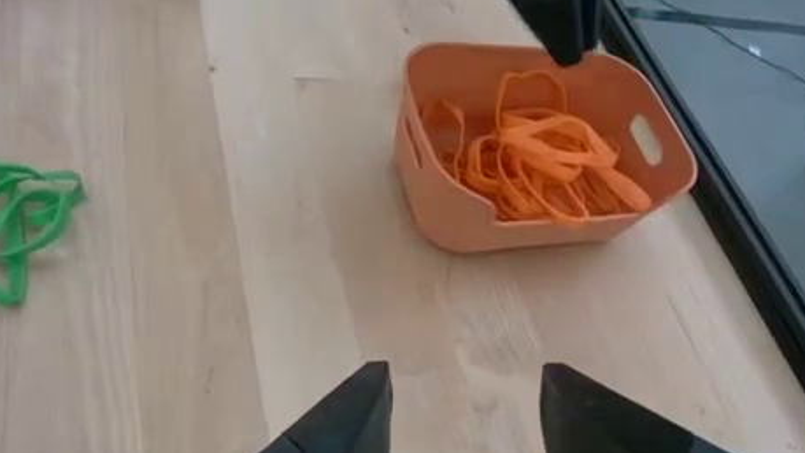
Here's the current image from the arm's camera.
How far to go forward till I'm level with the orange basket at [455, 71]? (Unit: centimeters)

22.9

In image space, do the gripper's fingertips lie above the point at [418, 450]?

yes

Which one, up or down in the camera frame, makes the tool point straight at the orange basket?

up

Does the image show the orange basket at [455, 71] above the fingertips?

yes

